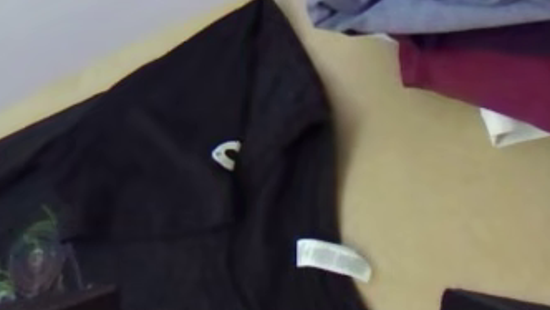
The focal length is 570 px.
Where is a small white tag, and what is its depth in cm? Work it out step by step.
Position in the image: (320, 254)
Edges: (296, 250), (370, 268)
Apparent span = sqrt((370 - 296)**2 + (268 - 250)**2) = 76 px
Real span ~ 4.7 cm
Distance = focal length * real span / apparent span = 570 * 4.7 / 76 = 35.2 cm
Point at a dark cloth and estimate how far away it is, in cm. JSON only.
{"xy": [530, 87], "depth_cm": 30.4}
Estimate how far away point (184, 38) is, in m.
0.52
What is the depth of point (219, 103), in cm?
44.2
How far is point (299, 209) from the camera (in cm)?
37.6
